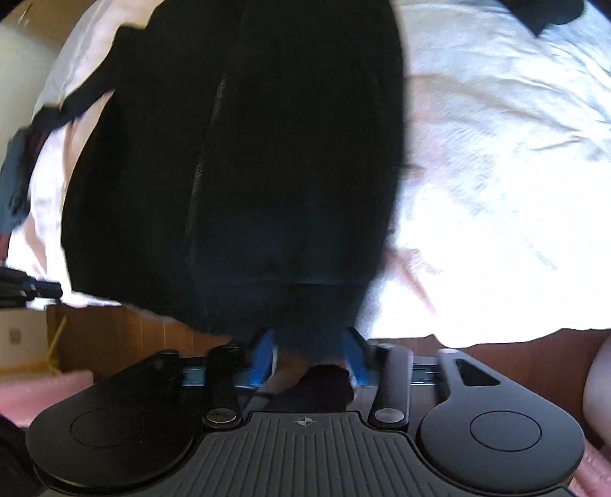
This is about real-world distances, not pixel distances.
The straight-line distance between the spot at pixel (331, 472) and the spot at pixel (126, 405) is 5.0 cm.
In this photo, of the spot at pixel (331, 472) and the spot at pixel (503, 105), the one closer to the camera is the spot at pixel (331, 472).
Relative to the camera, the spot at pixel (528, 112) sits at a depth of 15.6 cm.
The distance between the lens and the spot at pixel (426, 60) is 19.1 cm.
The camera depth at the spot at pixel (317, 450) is 4.8 cm.
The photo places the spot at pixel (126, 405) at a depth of 5.3 cm.
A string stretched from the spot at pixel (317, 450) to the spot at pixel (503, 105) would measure 25.9 cm.
